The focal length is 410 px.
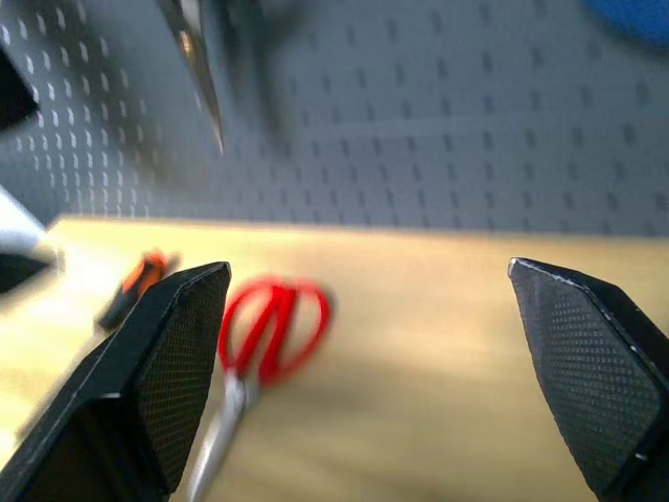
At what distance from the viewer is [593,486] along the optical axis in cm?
6.8

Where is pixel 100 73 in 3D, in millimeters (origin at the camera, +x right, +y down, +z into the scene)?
(-183, -142, 328)

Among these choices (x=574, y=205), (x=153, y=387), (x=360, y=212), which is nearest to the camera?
(x=153, y=387)

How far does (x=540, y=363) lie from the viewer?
0.088 metres

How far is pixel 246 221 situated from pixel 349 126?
15.7cm

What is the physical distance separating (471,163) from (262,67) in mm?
159

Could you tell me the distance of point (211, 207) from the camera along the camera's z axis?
41.7cm

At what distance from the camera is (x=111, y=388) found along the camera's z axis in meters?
0.057

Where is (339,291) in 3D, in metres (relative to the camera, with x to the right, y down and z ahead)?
(0.008, 0.030, 0.300)

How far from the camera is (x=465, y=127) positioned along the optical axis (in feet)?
0.883

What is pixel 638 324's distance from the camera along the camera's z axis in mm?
66

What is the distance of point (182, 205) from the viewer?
16.94 inches

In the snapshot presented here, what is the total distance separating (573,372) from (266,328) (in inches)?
9.58

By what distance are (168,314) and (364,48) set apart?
230 mm

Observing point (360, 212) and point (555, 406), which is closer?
point (555, 406)

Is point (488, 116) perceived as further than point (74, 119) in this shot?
No

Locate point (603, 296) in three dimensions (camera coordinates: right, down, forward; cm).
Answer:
(4.9, 0.8, 7.3)

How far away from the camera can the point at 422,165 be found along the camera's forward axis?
30.3 cm

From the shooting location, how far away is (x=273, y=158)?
1.131 feet

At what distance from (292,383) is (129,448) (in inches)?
8.24

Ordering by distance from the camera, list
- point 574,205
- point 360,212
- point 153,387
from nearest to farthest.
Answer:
point 153,387 → point 574,205 → point 360,212

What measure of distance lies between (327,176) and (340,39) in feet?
0.372

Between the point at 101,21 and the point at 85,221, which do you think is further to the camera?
the point at 85,221
